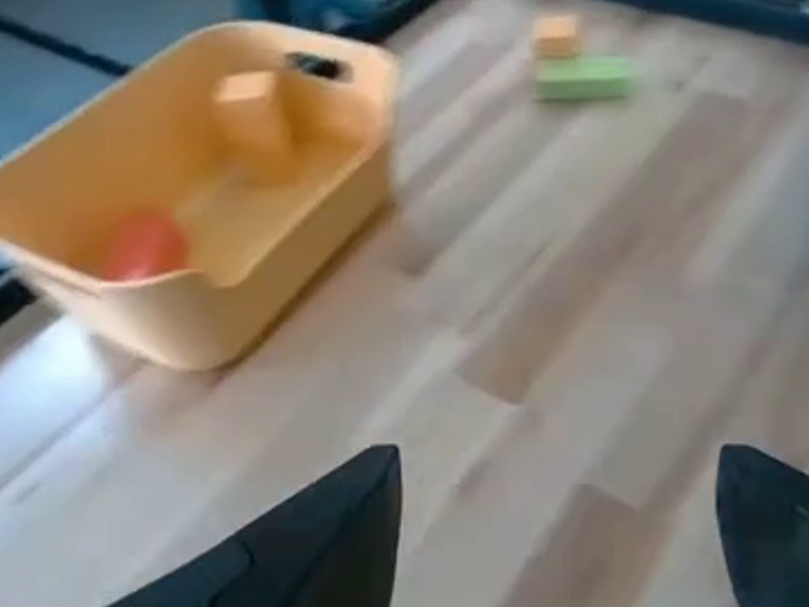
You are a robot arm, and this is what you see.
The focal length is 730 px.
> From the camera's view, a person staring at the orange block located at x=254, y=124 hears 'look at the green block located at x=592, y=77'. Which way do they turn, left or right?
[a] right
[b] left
a
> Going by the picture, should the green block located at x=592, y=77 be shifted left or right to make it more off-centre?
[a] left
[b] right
b
